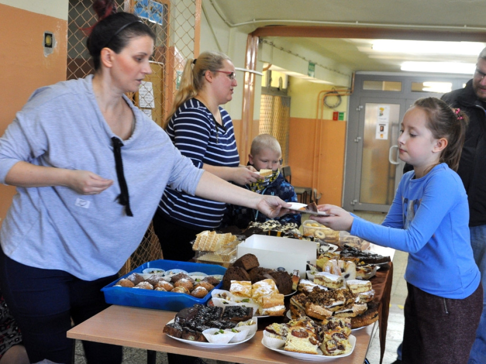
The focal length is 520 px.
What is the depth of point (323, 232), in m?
2.887
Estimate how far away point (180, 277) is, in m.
1.966
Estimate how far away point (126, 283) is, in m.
1.872
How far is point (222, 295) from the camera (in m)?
1.839
